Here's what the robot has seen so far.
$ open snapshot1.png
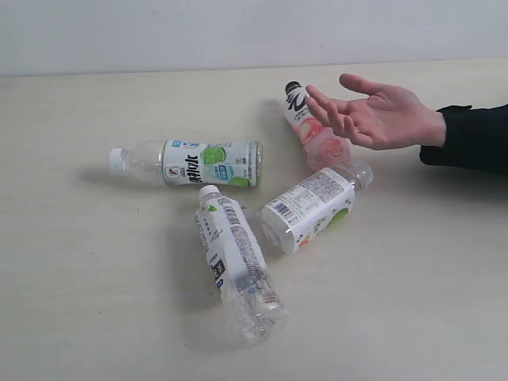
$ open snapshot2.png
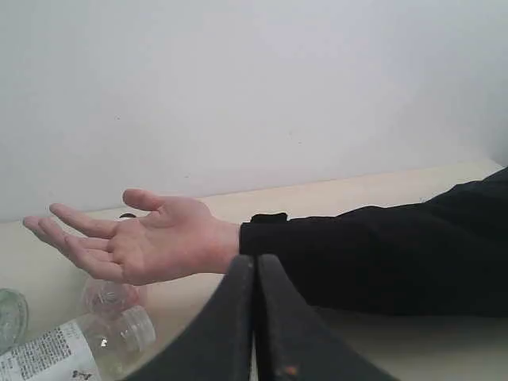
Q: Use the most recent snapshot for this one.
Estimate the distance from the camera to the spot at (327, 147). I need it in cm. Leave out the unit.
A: 70.1
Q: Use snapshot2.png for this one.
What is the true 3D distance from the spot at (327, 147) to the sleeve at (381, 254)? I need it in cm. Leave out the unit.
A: 40.6
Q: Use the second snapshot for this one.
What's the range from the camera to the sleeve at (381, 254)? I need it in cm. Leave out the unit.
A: 31.3
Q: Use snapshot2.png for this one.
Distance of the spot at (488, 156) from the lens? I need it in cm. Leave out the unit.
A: 72.2
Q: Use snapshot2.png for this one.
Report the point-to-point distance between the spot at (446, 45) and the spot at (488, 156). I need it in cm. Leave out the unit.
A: 23.2
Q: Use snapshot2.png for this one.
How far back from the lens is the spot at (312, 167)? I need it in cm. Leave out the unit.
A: 71.7
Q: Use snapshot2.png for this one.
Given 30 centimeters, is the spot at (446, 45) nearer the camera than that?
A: No
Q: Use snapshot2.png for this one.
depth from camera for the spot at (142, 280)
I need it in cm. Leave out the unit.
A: 34.2
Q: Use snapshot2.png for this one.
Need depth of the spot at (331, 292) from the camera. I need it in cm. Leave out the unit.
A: 32.1
